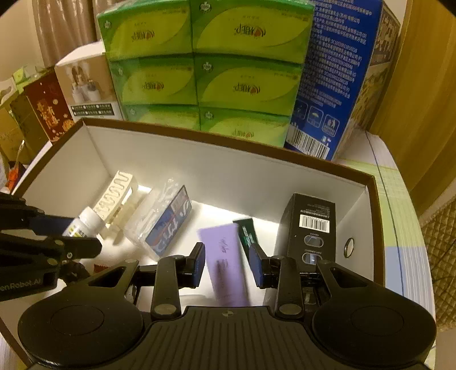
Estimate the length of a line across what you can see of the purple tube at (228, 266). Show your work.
Actual span: about 3.8 cm
Edge pixels: (208, 270), (242, 264)
Span in pixels = sqrt((242 - 208)^2 + (270 - 264)^2) = 35 px
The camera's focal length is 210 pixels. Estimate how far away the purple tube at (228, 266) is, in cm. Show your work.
Distance = focal length * actual span / span in pixels = 210 * 3.8 / 35 = 22.8 cm
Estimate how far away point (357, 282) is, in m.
0.067
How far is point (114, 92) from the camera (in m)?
0.271
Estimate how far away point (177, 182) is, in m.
0.235
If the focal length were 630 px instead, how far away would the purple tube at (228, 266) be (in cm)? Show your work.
Distance = focal length * actual span / span in pixels = 630 * 3.8 / 35 = 68.4 cm
